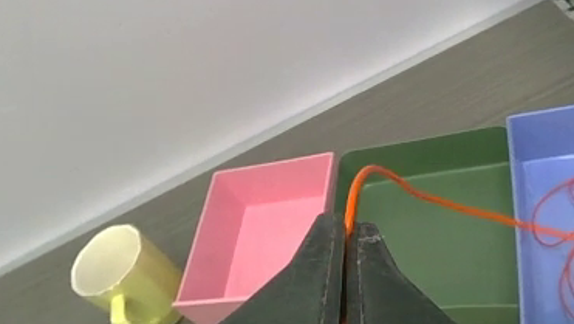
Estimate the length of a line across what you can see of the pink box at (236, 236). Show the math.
True span ~ 19.5 cm
Opposite edges: (180, 312), (295, 158)
Span in pixels = sqrt((295 - 180)**2 + (312 - 158)**2) = 192 px
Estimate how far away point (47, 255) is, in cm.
82.6
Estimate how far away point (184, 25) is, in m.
0.704
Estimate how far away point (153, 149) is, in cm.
81.1
